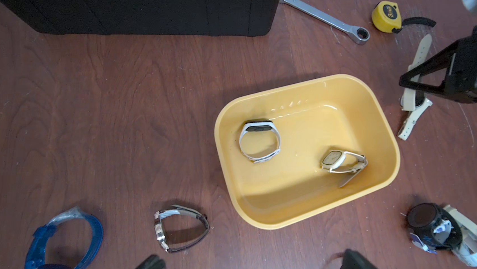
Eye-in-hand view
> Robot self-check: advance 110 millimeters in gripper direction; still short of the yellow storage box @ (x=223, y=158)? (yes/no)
yes
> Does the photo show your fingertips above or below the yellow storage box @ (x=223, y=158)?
below
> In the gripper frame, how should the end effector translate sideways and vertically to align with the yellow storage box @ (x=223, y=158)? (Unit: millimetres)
43 millimeters to the left and 34 millimeters down
